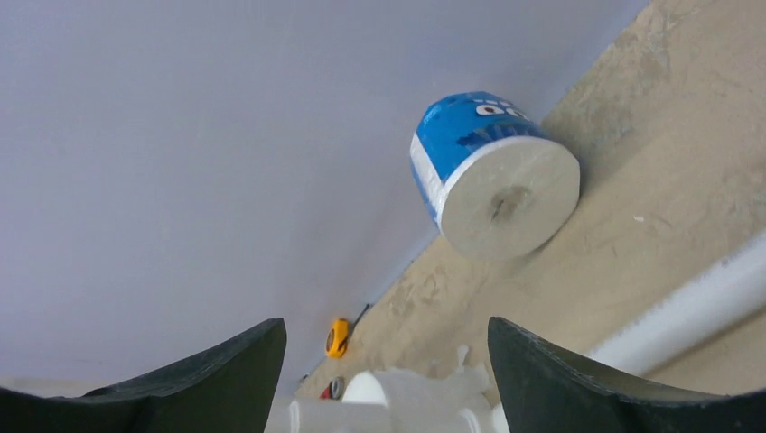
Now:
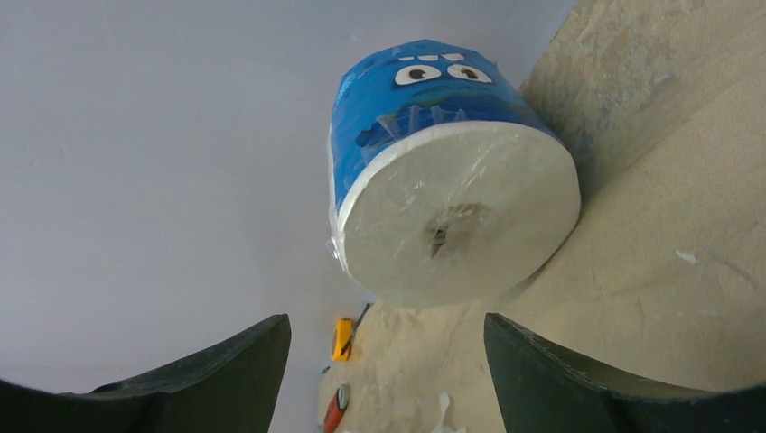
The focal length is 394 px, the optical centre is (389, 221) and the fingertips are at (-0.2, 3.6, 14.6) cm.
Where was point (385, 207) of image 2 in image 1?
[476, 181]
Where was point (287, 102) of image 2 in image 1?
[376, 119]
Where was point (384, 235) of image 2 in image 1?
[470, 200]
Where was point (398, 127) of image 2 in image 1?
[489, 136]
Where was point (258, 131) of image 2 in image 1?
[347, 138]
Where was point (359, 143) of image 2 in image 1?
[460, 143]
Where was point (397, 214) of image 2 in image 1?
[481, 187]
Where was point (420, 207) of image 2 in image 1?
[494, 184]
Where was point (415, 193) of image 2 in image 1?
[494, 174]
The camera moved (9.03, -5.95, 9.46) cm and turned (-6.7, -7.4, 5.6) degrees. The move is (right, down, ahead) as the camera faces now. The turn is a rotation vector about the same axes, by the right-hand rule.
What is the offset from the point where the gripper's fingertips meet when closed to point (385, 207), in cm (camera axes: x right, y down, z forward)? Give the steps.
Same point in image 1: (476, 181)
Lens distortion: small
Corrected for the turn = (476, 181) rotated by (6.7, 7.4, -5.6) degrees = (527, 120)
Disparity in x = 527 - 385 = 142 px
Pixels from centre = 527 - 389 = 138 px
Depth = (focal length × move right - pixels from centre × move ahead) / disparity = (394 × 9.03 - 138 × 9.46) / 142 = (3557.82 - 1305.48) / 142 = 2252.34 / 142 = 15.9 cm
Right of the camera = (x - centre x) × depth / focal length = (385 - 389) × 15.9 / 394 = -0.2 cm
Down from the camera = (y - centre y) × depth / focal length = (207 - 221) × 15.9 / 394 = -0.6 cm
Offset = (right, down, depth) - fingertips = (-0.2, -0.6, 15.9) - (-0.2, 3.6, 14.6) = (0.0, -4.2, 1.3) cm
Is that point where the fingertips would close? no
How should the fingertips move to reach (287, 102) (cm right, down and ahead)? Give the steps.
Same point in image 1: (376, 119)
Lens distortion: small
Corrected for the turn = (376, 119) rotated by (6.7, 7.4, -5.6) degrees = (415, 67)
Disparity in x = 415 - 287 = 128 px
Pixels from centre = 415 - 389 = 26 px
Depth = (focal length × move right - pixels from centre × move ahead) / disparity = (394 × 9.03 - 26 × 9.46) / 128 = (3557.82 - 245.96) / 128 = 3311.86 / 128 = 25.9 cm
Right of the camera = (x - centre x) × depth / focal length = (287 - 389) × 25.9 / 394 = -6.7 cm
Down from the camera = (y - centre y) × depth / focal length = (102 - 221) × 25.9 / 394 = -7.8 cm
Offset = (right, down, depth) - fingertips = (-6.7, -7.8, 25.9) - (-0.2, 3.6, 14.6) = (-6.5, -11.4, 11.3) cm
Is that point where the fingertips would close? no
